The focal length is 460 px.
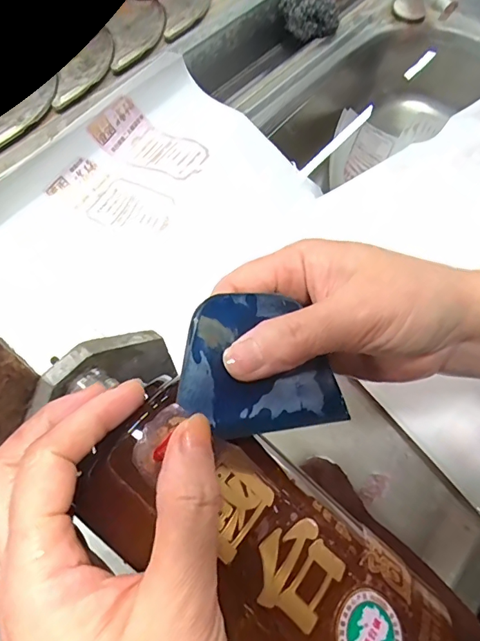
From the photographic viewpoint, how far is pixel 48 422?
0.188 metres

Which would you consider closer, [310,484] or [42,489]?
[42,489]

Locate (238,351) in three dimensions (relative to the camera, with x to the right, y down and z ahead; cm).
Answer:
(0.0, 1.2, 18.2)

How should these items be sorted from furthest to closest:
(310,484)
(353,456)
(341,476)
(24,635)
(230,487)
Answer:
(353,456) → (341,476) → (310,484) → (230,487) → (24,635)

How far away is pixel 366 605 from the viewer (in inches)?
7.06

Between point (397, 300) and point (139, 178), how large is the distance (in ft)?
1.051

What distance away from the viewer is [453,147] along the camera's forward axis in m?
0.484

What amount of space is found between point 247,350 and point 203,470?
4.8 centimetres

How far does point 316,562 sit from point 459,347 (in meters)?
0.117

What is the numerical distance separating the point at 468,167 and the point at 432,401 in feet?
1.008

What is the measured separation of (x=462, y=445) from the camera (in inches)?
12.09

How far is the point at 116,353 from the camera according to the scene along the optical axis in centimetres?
23.6

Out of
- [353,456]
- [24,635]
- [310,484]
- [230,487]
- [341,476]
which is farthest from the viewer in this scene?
[353,456]

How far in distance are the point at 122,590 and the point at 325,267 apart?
0.480 ft

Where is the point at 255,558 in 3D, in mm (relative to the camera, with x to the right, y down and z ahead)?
(6, 91, 177)

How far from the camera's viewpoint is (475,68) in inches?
21.78

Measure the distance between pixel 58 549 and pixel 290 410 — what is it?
99mm

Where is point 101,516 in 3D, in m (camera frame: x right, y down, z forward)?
(-0.057, 0.080, 0.191)

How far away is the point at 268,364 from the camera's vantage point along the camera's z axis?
0.602 ft

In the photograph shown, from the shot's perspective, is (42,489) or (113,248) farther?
(113,248)

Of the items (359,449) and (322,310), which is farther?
(359,449)

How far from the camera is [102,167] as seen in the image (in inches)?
17.36

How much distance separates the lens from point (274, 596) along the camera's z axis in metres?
0.174
